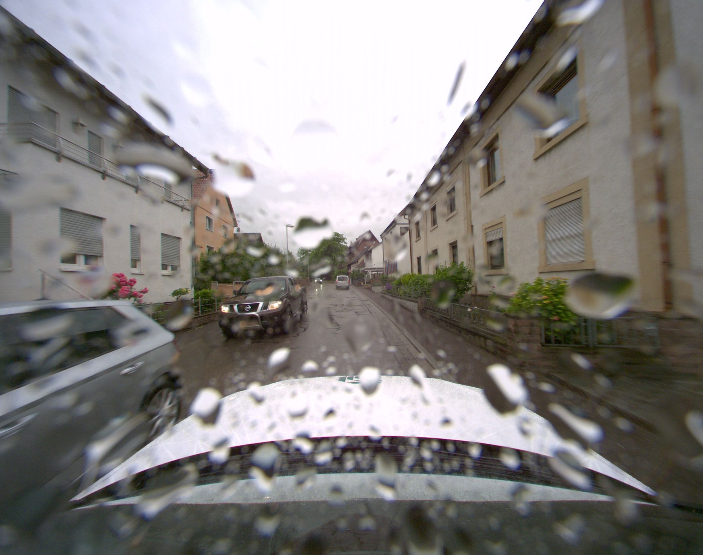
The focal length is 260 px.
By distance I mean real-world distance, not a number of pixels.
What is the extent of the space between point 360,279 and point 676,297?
4308cm

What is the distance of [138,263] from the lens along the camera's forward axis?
8488 mm

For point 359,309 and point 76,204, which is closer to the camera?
point 76,204

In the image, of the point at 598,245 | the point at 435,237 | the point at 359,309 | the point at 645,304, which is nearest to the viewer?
the point at 645,304

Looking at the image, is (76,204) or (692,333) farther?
(76,204)

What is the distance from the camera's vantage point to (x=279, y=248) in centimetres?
2927

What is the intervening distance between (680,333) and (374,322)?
265 inches

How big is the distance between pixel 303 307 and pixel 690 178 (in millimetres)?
10014

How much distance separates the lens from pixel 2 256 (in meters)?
5.74

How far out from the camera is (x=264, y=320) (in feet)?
22.6

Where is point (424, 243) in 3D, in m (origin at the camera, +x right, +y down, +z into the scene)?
(4.29, -2.05, 16.68)

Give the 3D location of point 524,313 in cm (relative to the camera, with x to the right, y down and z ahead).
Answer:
(268, 59, 418)

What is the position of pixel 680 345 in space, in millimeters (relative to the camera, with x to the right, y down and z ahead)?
(4240, 892, 3444)

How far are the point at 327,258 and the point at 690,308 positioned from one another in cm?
7695

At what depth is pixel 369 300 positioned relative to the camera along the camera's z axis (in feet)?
57.6

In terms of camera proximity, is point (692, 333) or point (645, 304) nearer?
point (692, 333)

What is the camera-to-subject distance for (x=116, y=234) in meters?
7.65

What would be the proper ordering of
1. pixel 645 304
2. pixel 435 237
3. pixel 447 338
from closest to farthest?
pixel 645 304 < pixel 447 338 < pixel 435 237

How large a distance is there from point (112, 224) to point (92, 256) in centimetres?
103

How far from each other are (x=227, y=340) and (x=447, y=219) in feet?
33.6

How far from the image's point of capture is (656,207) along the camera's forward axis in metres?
3.68

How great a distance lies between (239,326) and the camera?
6.76 meters

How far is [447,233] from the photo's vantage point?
40.8 ft
